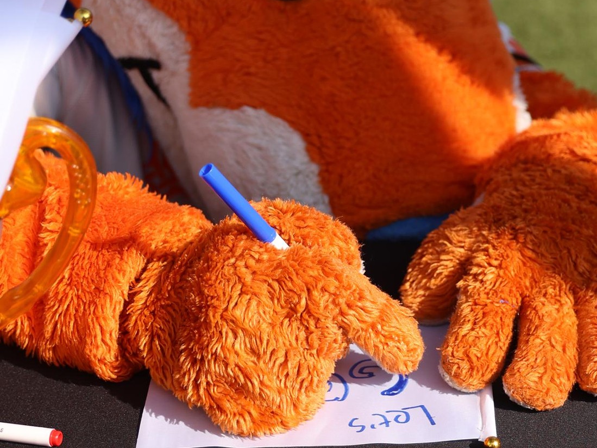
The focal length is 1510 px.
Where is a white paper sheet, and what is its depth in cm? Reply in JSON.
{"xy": [345, 411], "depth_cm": 86.6}
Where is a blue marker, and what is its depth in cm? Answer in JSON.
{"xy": [241, 207], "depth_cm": 81.7}
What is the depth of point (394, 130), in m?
0.941
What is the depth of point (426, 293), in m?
0.899
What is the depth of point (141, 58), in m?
0.929
